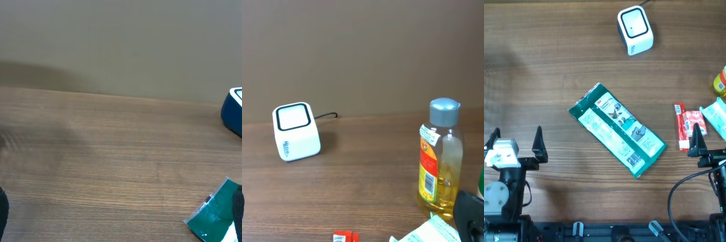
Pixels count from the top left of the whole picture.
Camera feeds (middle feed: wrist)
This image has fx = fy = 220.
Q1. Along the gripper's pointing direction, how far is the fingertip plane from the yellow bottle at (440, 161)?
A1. 151 mm along the approach axis.

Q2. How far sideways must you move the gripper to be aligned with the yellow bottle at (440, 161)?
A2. Just about 111 mm right.

